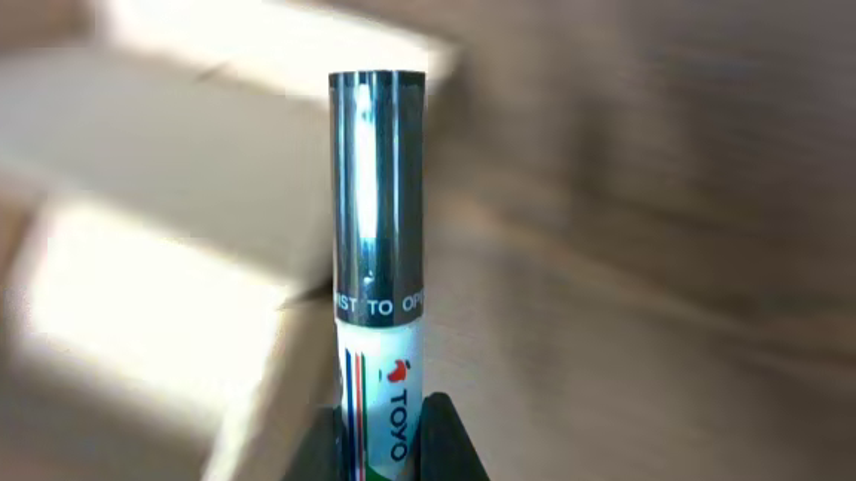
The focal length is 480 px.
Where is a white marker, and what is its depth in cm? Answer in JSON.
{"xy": [375, 95], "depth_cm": 7.0}
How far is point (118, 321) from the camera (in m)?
0.257
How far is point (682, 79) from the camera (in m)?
0.232
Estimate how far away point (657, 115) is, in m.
0.232
